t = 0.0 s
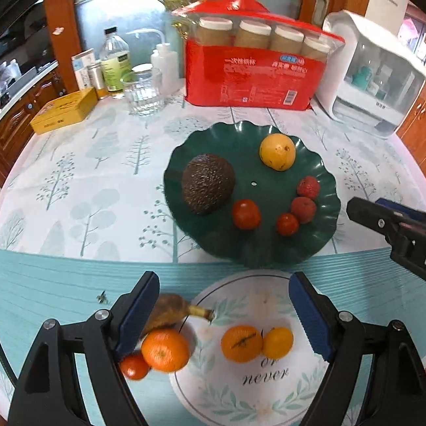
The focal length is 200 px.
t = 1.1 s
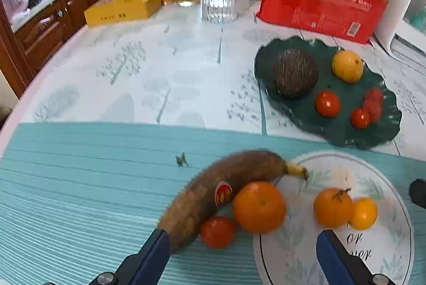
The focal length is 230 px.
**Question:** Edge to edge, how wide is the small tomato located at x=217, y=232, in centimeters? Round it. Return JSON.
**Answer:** {"value_cm": 3}

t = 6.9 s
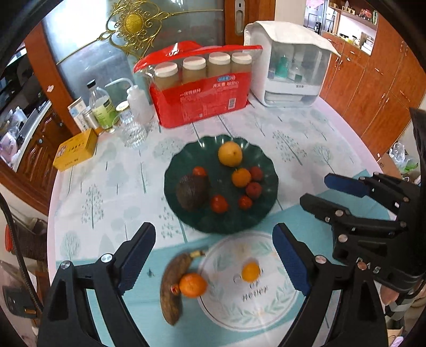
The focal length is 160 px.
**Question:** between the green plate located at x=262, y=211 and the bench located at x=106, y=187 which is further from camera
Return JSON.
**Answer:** {"value": "bench"}

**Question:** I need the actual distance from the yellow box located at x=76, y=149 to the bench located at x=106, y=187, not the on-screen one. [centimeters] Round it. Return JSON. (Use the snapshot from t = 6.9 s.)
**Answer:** {"value_cm": 20}

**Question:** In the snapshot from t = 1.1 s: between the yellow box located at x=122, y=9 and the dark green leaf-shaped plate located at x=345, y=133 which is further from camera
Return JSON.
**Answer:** {"value": "yellow box"}

